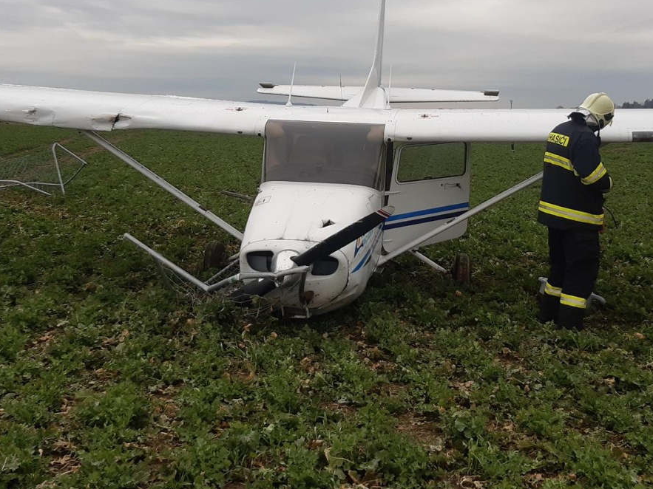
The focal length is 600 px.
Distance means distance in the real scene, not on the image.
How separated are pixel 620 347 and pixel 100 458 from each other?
5.11 m

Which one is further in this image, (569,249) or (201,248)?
(201,248)

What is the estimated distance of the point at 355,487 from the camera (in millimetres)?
4263

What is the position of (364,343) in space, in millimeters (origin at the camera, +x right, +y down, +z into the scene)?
(408, 1042, 6633)

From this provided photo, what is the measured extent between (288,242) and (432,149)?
3.03 metres

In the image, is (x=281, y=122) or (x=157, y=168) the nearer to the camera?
(x=281, y=122)

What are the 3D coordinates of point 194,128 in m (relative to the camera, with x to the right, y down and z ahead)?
(-1.71, -1.52, 7.68)

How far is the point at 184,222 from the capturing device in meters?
12.6

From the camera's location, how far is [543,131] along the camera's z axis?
7.24 metres

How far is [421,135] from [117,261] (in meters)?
5.16

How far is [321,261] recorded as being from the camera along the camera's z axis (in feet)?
20.1

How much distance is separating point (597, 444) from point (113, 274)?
6.62 meters

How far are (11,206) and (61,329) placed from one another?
8.12m

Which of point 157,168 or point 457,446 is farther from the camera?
point 157,168

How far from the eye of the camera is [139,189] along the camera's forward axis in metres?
16.4

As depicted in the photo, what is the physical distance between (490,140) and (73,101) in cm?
554

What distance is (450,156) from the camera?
27.8ft

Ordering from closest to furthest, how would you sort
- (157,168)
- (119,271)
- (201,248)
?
(119,271) < (201,248) < (157,168)

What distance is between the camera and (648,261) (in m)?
9.85

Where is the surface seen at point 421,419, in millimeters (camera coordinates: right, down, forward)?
(795, 1429, 5202)

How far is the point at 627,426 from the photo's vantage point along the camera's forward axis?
193 inches

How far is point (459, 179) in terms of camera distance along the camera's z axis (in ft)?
28.8

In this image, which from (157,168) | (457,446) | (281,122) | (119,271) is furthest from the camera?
(157,168)
